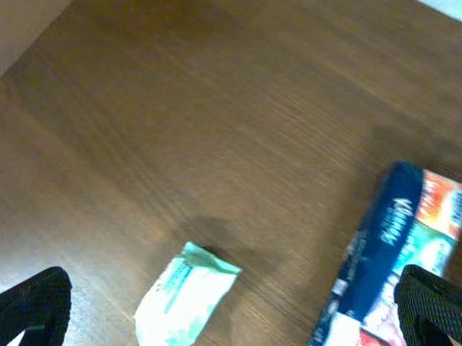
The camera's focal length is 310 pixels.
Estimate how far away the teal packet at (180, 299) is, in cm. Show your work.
Real size ~ 6.4 cm
Edge pixels: (154, 282), (208, 318)
Size in the image = sqrt((208 - 154)**2 + (318 - 282)**2) = 65 px
Distance = focal length * real size / size in the image = 310 * 6.4 / 65 = 30.5 cm
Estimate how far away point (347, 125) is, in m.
0.370
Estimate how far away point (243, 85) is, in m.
0.397
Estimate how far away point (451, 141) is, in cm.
35.2
